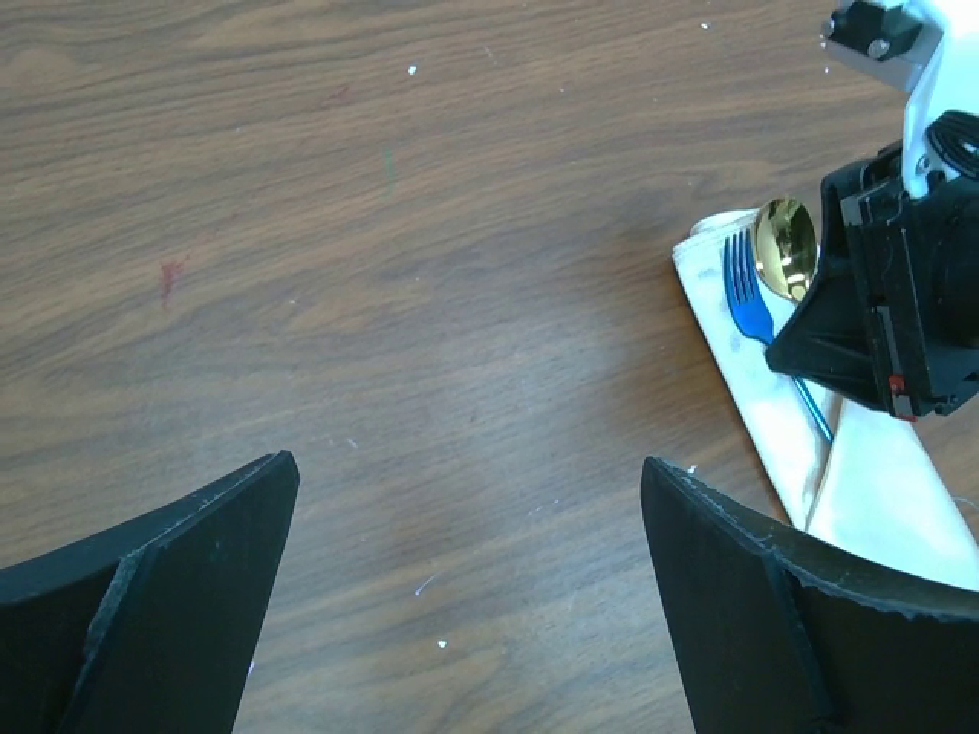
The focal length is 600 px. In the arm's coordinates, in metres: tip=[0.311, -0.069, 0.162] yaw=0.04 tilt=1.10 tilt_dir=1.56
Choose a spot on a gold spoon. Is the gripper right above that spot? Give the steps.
Gold spoon: at (783, 233)
Where the gripper would land: (449, 499)
Error right in the picture ≈ 0.176 m
Error up in the picture ≈ 0.138 m
Picture right, in the arm's axes = (cos(yaw), sin(yaw)) = (cos(0.04), sin(0.04)) = (0.999, 0.040)
Picture up, in the arm's axes = (-sin(yaw), cos(yaw)) = (-0.040, 0.999)
Move = error right × picture right + error up × picture up = 0.176 × (0.999, 0.040) + 0.138 × (-0.040, 0.999) = (0.170, 0.145) m
Target = tip + move = (0.311, -0.069) + (0.170, 0.145) = (0.481, 0.076) m
Distance to move = √(0.170² + 0.145²) = 0.223 m
Lined up (within 0.02 m)? 0.223 ≥ 0.02, so no
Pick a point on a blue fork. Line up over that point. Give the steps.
Blue fork: at (753, 317)
Where the gripper would land: (449, 499)
Error right in the picture ≈ 0.160 m
Error up in the picture ≈ 0.095 m
Picture right, in the arm's axes = (cos(yaw), sin(yaw)) = (cos(0.04), sin(0.04)) = (0.999, 0.040)
Picture up, in the arm's axes = (-sin(yaw), cos(yaw)) = (-0.040, 0.999)
Move = error right × picture right + error up × picture up = 0.160 × (0.999, 0.040) + 0.095 × (-0.040, 0.999) = (0.156, 0.101) m
Target = tip + move = (0.311, -0.069) + (0.156, 0.101) = (0.467, 0.032) m
Distance to move = √(0.156² + 0.101²) = 0.186 m
Lined up already (within 0.02 m)? 0.186 ≥ 0.02, so no
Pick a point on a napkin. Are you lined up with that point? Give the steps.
Napkin: at (872, 496)
Where the gripper would land: (449, 499)
Error right in the picture ≈ 0.218 m
Error up in the picture ≈ 0.001 m
Picture right, in the arm's axes = (cos(yaw), sin(yaw)) = (cos(0.04), sin(0.04)) = (0.999, 0.040)
Picture up, in the arm's axes = (-sin(yaw), cos(yaw)) = (-0.040, 0.999)
Move = error right × picture right + error up × picture up = 0.218 × (0.999, 0.040) + 0.001 × (-0.040, 0.999) = (0.218, 0.010) m
Target = tip + move = (0.311, -0.069) + (0.218, 0.010) = (0.529, -0.059) m
Distance to move = √(0.218² + 0.010²) = 0.218 m
Lined up (within 0.02 m)? 0.218 ≥ 0.02, so no
